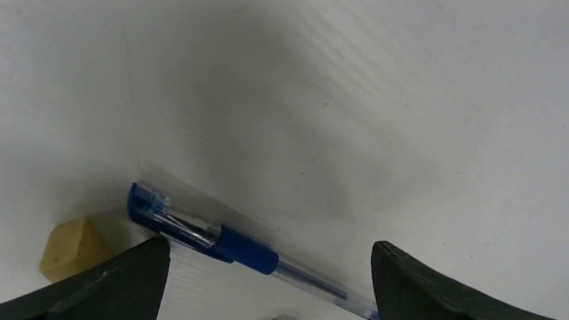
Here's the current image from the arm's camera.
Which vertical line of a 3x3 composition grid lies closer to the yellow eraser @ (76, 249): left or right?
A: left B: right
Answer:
A
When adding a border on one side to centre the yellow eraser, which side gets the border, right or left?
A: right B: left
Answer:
B
